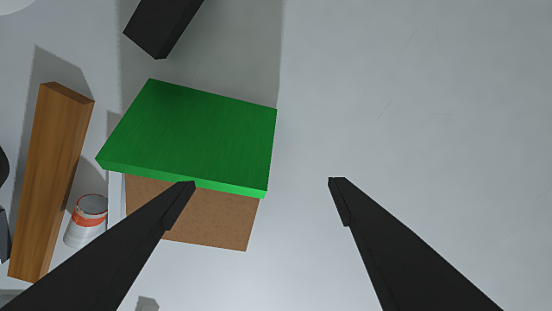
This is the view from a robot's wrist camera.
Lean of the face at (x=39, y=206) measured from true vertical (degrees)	90
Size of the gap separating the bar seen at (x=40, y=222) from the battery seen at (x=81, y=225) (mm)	13
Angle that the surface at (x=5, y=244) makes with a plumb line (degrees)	0
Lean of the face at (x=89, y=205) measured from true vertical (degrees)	0
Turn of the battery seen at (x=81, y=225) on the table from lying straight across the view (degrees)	55
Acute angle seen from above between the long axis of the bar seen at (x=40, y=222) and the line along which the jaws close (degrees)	57
